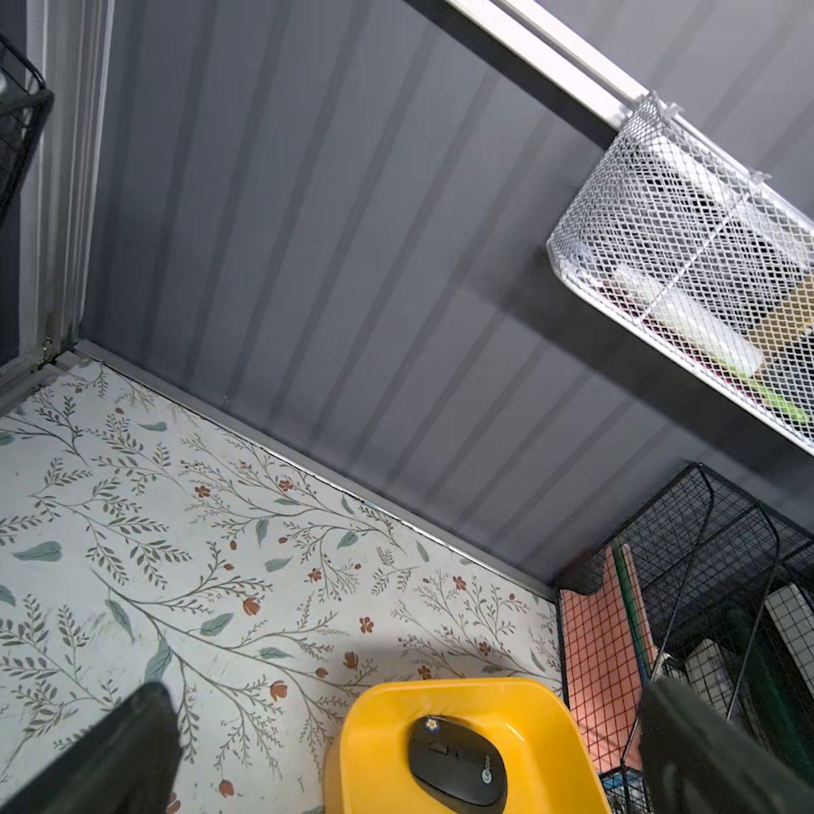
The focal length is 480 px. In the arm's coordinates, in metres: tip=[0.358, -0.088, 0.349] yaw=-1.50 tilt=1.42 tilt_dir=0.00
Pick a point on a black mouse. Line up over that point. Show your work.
Black mouse: at (456, 769)
Going straight down, the gripper lands: below the picture
Error right in the picture ≈ 0.203 m
Error up in the picture ≈ 0.121 m
Picture right, in the arm's axes = (cos(yaw), sin(yaw)) = (cos(-1.50), sin(-1.50)) = (0.071, -0.997)
Picture up, in the arm's axes = (-sin(yaw), cos(yaw)) = (0.997, 0.071)
Move = error right × picture right + error up × picture up = 0.203 × (0.071, -0.997) + 0.121 × (0.997, 0.071) = (0.135, -0.194) m
Target = tip + move = (0.358, -0.088) + (0.135, -0.194) = (0.493, -0.282) m
Length of the move = √(0.135² + (-0.194)²) = 0.236 m
Lined up to begin with (within 0.02 m)? 0.236 ≥ 0.02, so no
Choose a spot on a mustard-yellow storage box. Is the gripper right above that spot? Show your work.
Mustard-yellow storage box: at (386, 783)
Going straight down, the gripper lands: below the picture
Error right in the picture ≈ 0.148 m
Error up in the picture ≈ 0.110 m
Picture right, in the arm's axes = (cos(yaw), sin(yaw)) = (cos(-1.50), sin(-1.50)) = (0.071, -0.997)
Picture up, in the arm's axes = (-sin(yaw), cos(yaw)) = (0.997, 0.071)
Move = error right × picture right + error up × picture up = 0.148 × (0.071, -0.997) + 0.110 × (0.997, 0.071) = (0.120, -0.140) m
Target = tip + move = (0.358, -0.088) + (0.120, -0.140) = (0.478, -0.228) m
Length of the move = √(0.120² + (-0.140)²) = 0.184 m
Lined up (within 0.02 m)? 0.184 ≥ 0.02, so no
